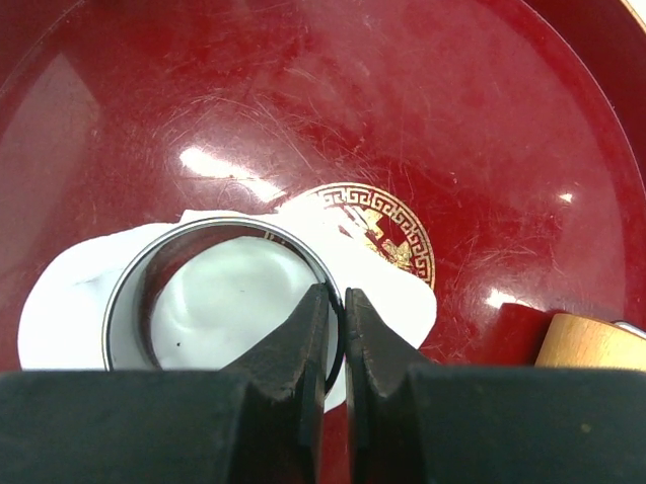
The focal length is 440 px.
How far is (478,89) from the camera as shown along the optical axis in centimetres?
18.2

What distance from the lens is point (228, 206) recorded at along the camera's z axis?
0.167m

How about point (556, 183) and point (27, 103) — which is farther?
point (556, 183)

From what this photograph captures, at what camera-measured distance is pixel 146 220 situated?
0.163m

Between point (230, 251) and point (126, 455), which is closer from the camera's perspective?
point (126, 455)

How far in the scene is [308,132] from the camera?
0.172 meters

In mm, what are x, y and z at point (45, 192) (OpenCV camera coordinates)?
(-98, -17, 160)

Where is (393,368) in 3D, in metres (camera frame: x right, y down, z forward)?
(0.013, 0.023, 0.080)

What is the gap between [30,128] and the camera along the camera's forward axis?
0.524 ft

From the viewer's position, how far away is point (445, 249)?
0.582ft

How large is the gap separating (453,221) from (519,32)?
0.287 feet

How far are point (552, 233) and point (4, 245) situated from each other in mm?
211

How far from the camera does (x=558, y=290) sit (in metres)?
0.184

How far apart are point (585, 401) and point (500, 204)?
0.162 meters

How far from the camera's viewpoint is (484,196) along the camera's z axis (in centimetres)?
18.1

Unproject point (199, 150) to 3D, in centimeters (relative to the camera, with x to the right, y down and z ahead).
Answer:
(-4.6, -3.4, 16.7)

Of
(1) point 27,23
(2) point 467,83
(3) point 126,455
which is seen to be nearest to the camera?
(3) point 126,455

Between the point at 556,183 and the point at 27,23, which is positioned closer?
the point at 27,23

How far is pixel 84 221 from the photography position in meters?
0.161

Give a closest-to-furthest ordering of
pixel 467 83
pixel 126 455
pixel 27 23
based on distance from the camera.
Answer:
pixel 126 455 < pixel 27 23 < pixel 467 83

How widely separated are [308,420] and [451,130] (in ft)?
0.451

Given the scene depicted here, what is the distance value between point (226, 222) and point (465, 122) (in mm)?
105
